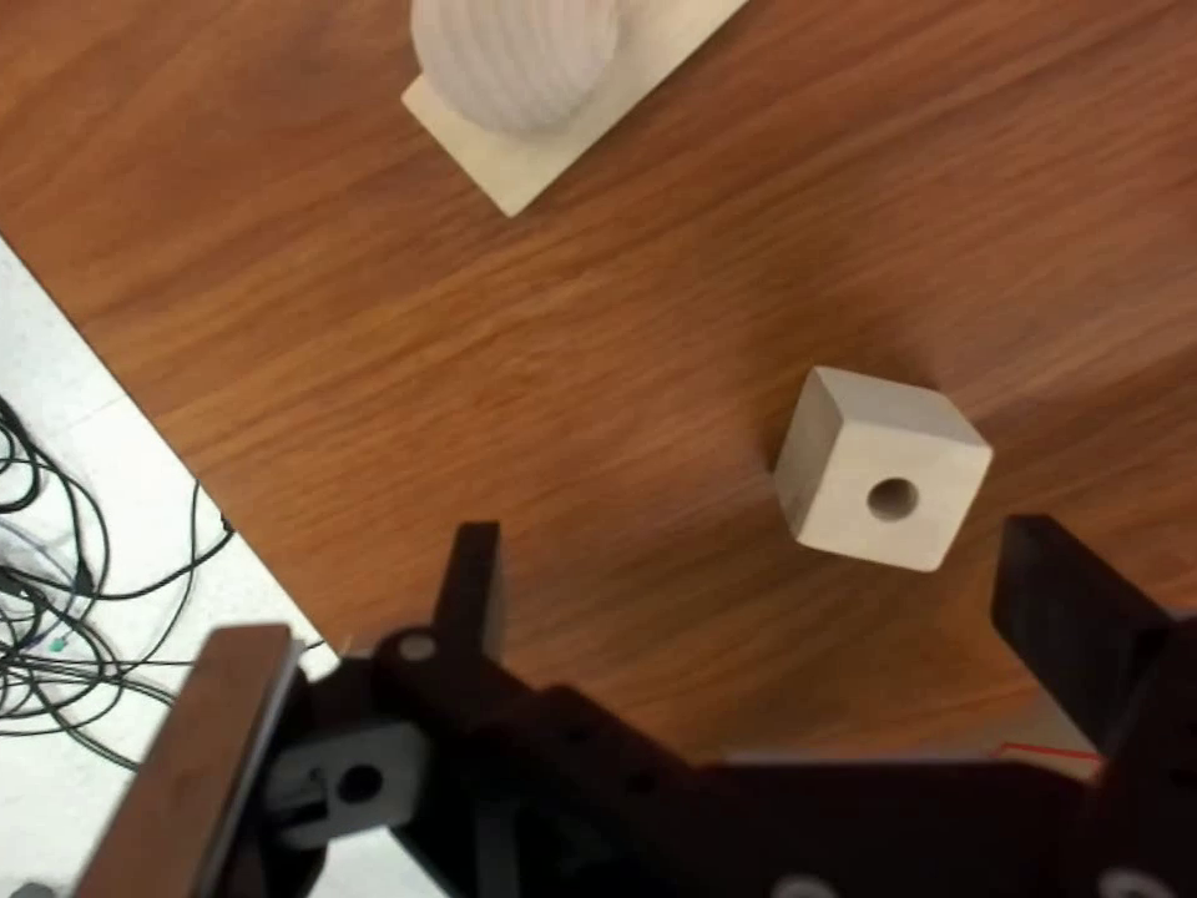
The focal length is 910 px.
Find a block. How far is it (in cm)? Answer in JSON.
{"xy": [884, 457], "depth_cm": 17.6}
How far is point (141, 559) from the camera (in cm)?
114.6
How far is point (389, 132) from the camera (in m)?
0.181
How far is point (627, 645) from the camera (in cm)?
23.6
